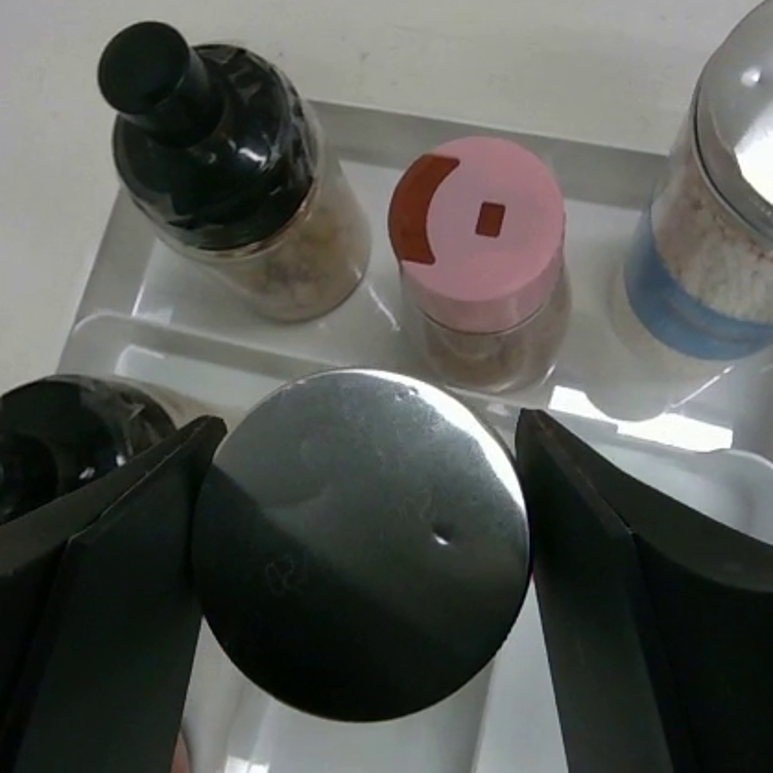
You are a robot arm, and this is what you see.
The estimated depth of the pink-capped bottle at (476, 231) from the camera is 18.9 centimeters.
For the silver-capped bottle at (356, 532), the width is 5.4 centimeters.
